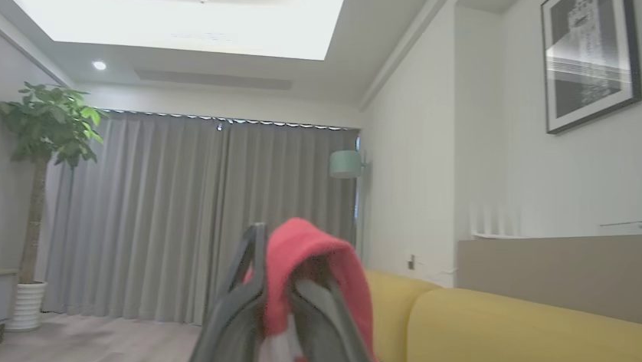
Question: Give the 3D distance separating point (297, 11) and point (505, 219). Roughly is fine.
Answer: approximately 1.9 m

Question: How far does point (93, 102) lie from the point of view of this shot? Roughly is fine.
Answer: approximately 3.6 m

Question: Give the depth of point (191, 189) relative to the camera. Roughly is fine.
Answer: approximately 3.6 m

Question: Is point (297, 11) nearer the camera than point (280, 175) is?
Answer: yes

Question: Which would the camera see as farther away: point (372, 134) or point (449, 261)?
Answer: point (372, 134)

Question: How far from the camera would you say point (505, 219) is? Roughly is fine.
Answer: approximately 1.9 m

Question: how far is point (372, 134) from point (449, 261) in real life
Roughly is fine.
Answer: approximately 1.8 m

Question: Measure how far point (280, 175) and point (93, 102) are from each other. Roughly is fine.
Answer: approximately 2.0 m

